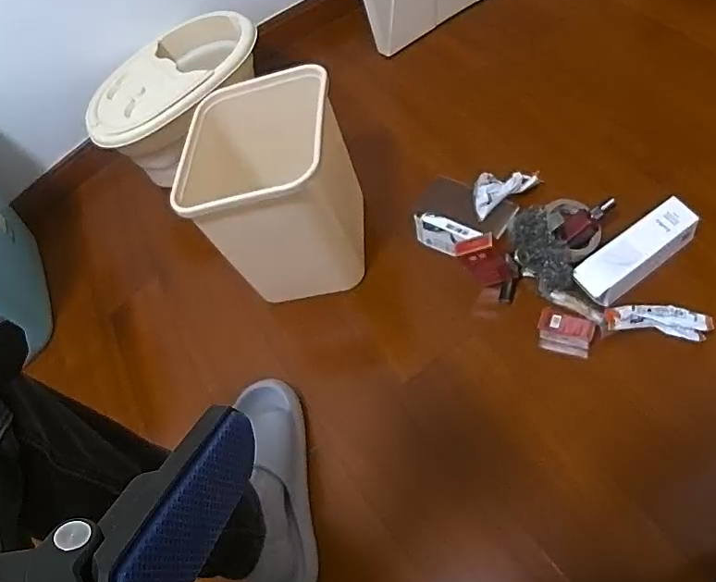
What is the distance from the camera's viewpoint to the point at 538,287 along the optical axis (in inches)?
29.26

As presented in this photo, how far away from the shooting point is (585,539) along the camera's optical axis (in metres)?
0.590

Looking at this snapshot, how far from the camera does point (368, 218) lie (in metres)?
0.925

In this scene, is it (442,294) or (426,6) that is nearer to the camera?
(442,294)

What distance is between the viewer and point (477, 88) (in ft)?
3.321

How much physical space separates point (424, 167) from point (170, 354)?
52.7 centimetres

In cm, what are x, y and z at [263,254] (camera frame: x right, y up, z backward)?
(-12.7, 4.6, -75.3)

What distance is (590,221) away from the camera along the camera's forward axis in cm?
75.5

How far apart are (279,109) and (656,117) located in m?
0.633

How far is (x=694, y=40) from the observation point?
3.055 feet

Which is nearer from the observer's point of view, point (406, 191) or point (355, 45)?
point (406, 191)

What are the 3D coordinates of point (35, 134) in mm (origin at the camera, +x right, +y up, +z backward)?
(-735, 316, -1091)

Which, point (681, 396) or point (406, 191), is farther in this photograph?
point (406, 191)

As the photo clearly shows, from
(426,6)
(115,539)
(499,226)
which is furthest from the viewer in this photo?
(426,6)

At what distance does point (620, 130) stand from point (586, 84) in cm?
13.4

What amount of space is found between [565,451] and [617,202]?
398 millimetres

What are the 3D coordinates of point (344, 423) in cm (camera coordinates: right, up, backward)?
(-2.2, -17.7, -76.1)

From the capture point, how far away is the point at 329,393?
789mm

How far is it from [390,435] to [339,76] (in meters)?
0.763

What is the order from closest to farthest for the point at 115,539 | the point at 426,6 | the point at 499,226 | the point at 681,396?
the point at 115,539 < the point at 681,396 < the point at 499,226 < the point at 426,6

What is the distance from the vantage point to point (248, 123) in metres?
0.831

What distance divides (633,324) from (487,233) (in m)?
0.232

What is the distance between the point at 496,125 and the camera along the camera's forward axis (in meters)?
0.952
